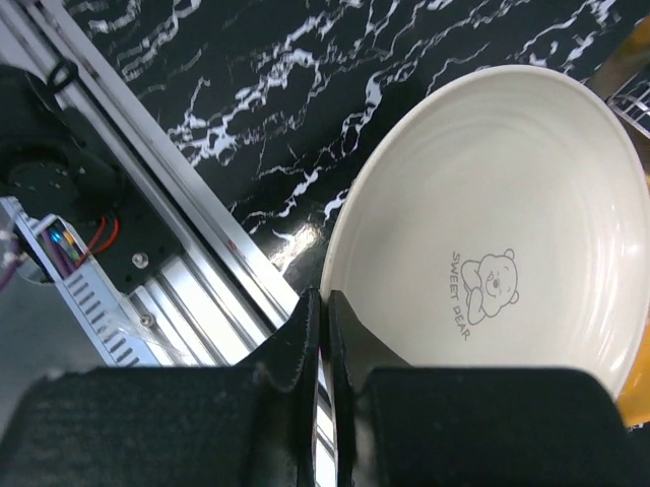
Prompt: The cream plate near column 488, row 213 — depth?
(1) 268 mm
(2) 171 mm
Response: (2) 171 mm

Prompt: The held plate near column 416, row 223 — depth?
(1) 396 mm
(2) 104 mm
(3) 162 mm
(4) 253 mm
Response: (3) 162 mm

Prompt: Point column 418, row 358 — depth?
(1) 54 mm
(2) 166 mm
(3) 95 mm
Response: (2) 166 mm

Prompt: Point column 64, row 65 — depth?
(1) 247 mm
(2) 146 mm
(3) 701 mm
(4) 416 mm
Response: (4) 416 mm

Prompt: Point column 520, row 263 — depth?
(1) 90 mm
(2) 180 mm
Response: (2) 180 mm

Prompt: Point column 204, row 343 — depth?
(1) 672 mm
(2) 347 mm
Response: (2) 347 mm

